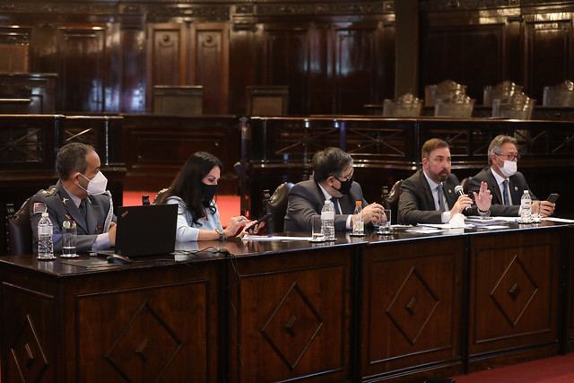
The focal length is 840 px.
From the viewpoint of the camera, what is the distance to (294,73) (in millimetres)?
14336

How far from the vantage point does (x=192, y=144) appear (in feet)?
40.5

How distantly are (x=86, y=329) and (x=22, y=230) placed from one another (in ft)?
3.28

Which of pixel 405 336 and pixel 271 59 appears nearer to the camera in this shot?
pixel 405 336

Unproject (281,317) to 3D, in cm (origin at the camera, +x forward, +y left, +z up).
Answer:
(400, 3, -61)

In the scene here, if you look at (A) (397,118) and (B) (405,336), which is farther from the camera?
(A) (397,118)

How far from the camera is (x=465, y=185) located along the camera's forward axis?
20.0ft

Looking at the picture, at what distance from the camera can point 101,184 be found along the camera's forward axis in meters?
4.18

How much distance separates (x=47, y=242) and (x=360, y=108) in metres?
10.9

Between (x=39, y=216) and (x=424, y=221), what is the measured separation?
7.81ft

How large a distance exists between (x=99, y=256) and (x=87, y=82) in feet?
35.7

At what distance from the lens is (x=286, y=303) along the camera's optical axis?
4031 mm

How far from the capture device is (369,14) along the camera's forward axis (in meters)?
13.9

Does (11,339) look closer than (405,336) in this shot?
Yes

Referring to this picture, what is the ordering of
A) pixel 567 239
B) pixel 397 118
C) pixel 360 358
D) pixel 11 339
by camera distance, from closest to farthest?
pixel 11 339
pixel 360 358
pixel 567 239
pixel 397 118

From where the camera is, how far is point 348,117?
10266 mm

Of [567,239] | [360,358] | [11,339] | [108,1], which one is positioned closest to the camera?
[11,339]

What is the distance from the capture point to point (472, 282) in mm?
4777

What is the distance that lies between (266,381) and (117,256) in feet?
3.12

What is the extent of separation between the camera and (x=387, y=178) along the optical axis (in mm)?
8391

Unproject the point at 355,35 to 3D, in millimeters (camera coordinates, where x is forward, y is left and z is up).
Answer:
(14109, -1158, 2634)

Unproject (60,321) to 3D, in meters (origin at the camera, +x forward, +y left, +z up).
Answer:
(3.28, 0.89, -0.51)

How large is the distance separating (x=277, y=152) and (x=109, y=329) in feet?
18.0
